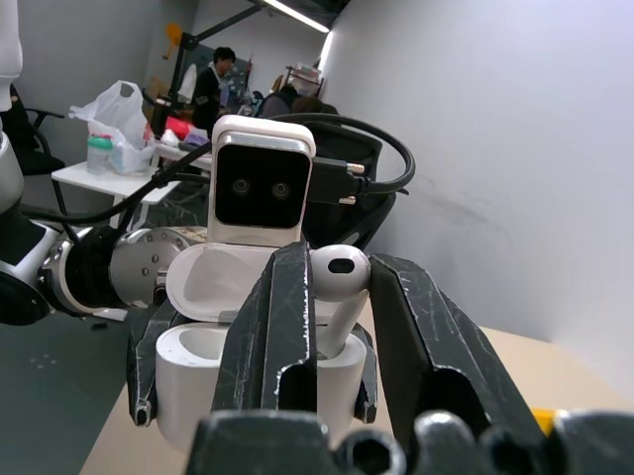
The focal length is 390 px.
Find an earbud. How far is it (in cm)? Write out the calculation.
Location: (340, 266)
Edge pixels: (338, 244), (344, 300)
Size in the image = √((344 - 338)² + (300 - 244)²) = 56 px
Real size ≈ 1.4 cm
Distance from the camera = focal length × real size / size in the image = 390 × 1.4 / 56 = 9.8 cm
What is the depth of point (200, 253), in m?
0.152
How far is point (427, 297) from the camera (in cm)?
7.2
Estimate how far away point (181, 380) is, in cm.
10.1
